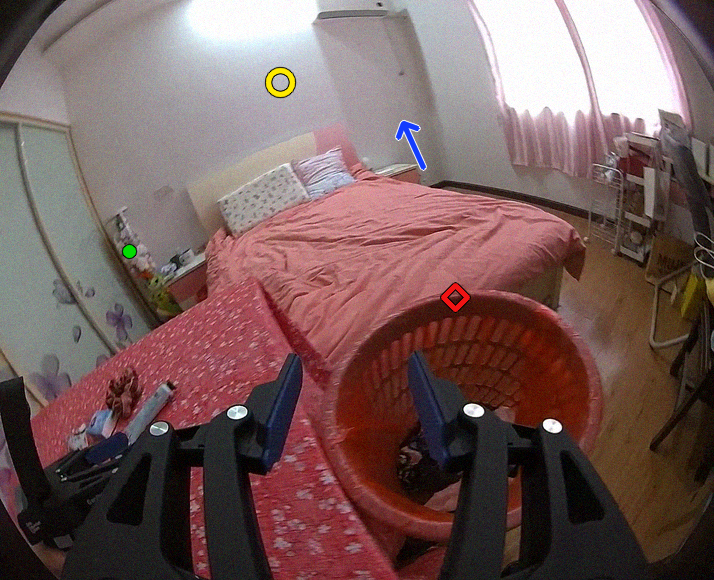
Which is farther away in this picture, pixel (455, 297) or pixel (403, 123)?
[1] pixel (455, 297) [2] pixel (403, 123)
[2] pixel (403, 123)
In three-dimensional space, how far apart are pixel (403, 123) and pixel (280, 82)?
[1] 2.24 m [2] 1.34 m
[2] 1.34 m
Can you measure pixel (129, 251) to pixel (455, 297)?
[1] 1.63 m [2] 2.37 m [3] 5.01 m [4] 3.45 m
[2] 2.37 m
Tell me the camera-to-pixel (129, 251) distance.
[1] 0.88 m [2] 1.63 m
[2] 1.63 m
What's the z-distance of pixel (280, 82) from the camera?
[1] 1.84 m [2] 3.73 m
[1] 1.84 m
